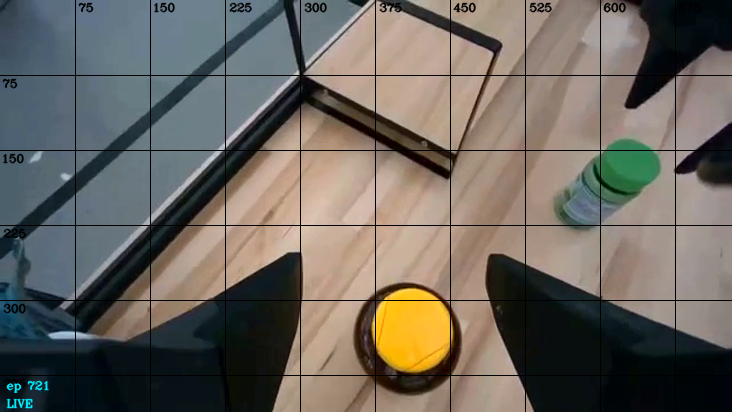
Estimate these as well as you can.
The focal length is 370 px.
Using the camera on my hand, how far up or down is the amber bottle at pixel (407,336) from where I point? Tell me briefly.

Approximately 0.085 meters down.

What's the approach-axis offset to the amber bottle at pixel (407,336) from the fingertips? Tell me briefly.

Close to 0.078 meters.

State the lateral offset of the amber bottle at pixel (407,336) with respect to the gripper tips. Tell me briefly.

Roughly 0.012 meters to the right.

